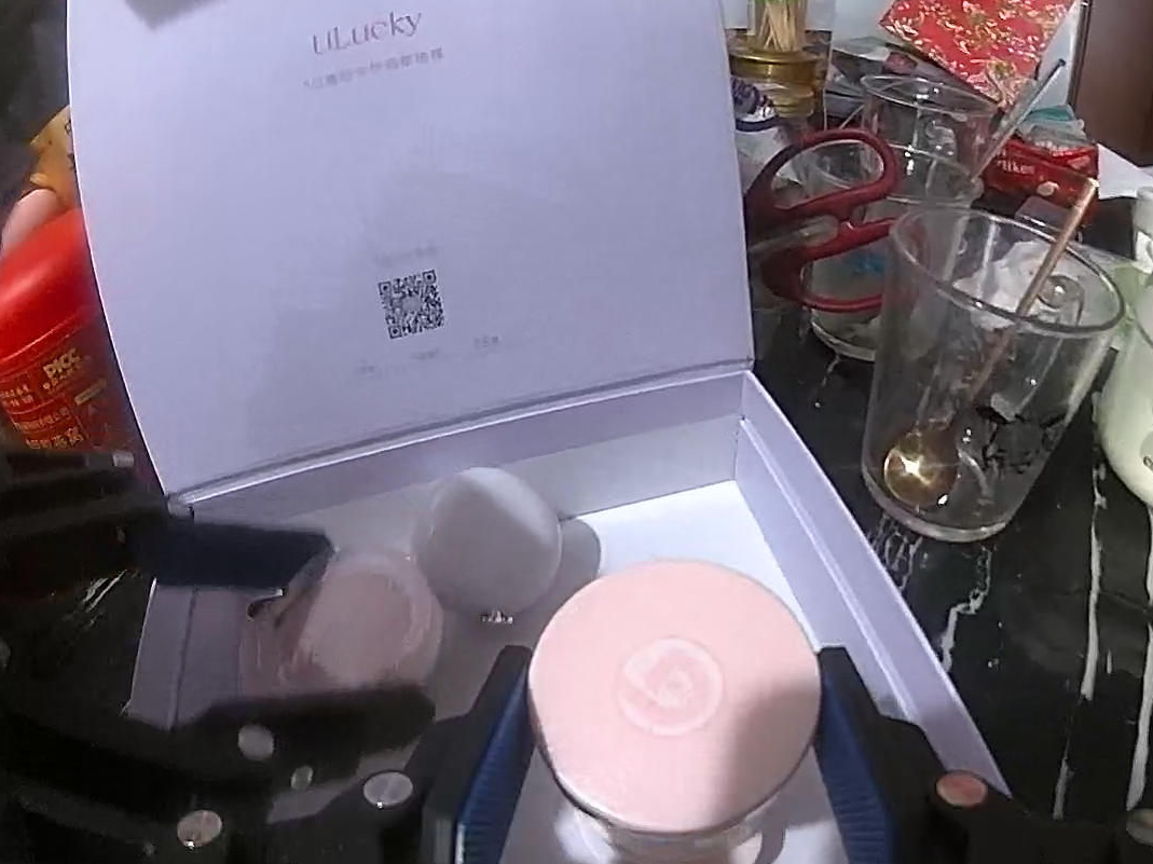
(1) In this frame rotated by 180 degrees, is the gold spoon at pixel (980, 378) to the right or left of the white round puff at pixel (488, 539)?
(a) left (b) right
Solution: a
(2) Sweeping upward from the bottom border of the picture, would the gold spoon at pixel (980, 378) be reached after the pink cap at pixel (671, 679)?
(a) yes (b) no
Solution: a
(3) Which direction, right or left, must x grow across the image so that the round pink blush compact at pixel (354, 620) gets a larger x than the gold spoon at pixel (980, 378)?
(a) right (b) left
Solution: b
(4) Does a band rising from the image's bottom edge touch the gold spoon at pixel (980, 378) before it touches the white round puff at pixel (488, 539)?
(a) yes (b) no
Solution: b
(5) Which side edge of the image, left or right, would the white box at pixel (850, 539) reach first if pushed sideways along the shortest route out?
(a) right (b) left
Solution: a
